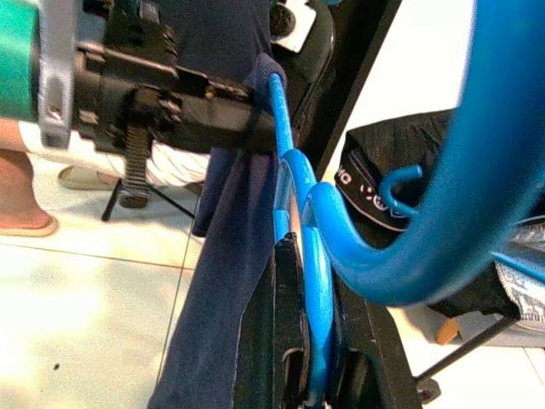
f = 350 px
please estimate depth for pixel x=91, y=188
Give it in cm.
Roughly 102.2 cm.
please estimate depth for pixel x=88, y=317
Give it in cm.
Roughly 82.1 cm.
please estimate depth for pixel x=262, y=25
Give it in cm.
Roughly 55.5 cm.
please estimate depth for pixel x=398, y=17
Give it in cm.
Roughly 79.5 cm.
please estimate depth for pixel x=166, y=221
Give it in cm.
Roughly 102.4 cm.
please estimate depth for pixel x=344, y=396
Give it in cm.
Roughly 6.5 cm.
